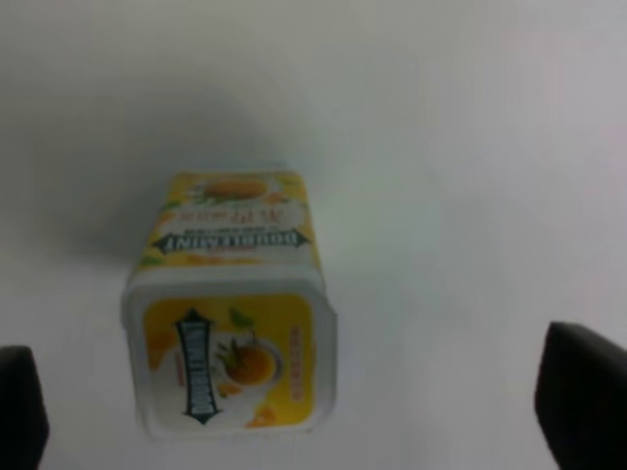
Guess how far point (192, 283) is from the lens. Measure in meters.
0.123m
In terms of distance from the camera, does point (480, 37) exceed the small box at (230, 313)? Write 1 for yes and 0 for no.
1
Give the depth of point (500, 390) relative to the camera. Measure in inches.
9.5in
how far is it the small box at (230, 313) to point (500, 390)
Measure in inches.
6.0in
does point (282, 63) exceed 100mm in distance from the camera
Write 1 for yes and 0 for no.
1
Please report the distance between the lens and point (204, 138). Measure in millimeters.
191mm
